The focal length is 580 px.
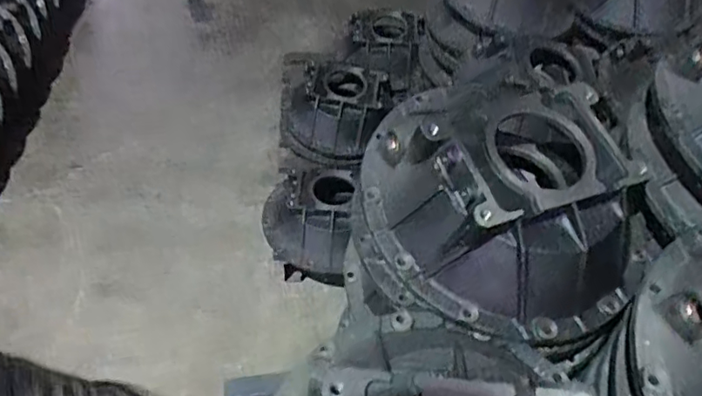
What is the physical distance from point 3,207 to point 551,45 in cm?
198.8

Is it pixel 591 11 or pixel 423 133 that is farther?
pixel 591 11

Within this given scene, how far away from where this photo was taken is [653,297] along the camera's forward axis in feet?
1.895

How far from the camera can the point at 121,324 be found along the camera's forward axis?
1850mm

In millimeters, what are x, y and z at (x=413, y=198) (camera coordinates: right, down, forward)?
(76, 1, 715)

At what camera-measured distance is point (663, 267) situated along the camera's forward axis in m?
0.597

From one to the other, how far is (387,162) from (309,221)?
34.95 inches

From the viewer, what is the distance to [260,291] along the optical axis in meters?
1.802

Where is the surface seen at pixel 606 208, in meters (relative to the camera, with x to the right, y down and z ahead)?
(0.301, 0.012, 0.687)

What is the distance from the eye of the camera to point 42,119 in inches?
97.29

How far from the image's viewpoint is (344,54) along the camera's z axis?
194.2 centimetres

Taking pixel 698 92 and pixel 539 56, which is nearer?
pixel 698 92

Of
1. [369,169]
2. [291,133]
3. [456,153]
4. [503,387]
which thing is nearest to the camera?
[503,387]

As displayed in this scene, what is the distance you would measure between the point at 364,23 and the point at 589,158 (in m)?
1.485

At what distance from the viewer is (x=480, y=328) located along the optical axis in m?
0.694

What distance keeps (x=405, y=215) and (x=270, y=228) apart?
39.96 inches

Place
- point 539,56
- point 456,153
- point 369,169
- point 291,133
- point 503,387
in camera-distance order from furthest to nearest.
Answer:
point 291,133
point 539,56
point 369,169
point 456,153
point 503,387

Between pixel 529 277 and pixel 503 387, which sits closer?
pixel 503 387

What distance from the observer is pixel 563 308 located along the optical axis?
28.03 inches

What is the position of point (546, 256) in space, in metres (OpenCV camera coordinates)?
(0.224, 0.066, 0.668)

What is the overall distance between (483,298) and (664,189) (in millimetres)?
284

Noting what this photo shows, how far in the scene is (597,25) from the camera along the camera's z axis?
1.452m

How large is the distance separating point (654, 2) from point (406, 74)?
27.57 inches
